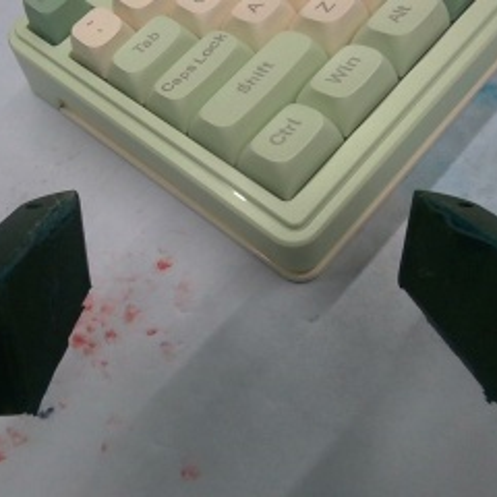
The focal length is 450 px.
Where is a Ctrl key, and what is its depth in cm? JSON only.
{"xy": [290, 150], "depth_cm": 10.8}
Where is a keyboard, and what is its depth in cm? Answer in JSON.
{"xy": [274, 102], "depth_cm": 11.9}
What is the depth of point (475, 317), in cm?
8.2
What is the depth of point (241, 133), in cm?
11.6
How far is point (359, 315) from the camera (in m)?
0.116
